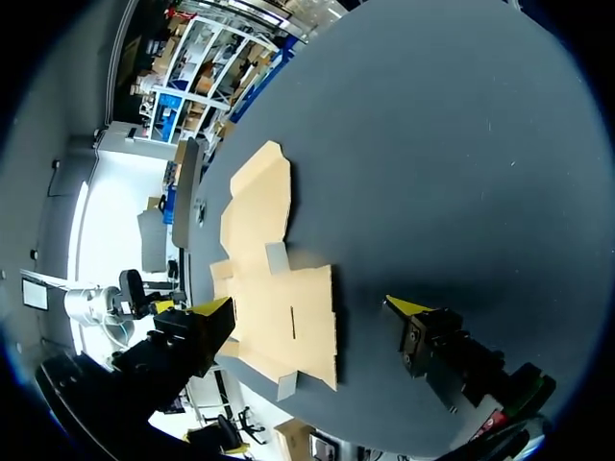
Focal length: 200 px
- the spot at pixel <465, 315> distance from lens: 105 mm
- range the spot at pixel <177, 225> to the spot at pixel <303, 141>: 1833 mm
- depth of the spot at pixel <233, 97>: 2192 mm
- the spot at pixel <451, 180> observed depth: 125 mm
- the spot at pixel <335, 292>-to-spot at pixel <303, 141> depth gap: 67 mm
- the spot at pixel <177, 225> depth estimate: 1617 mm
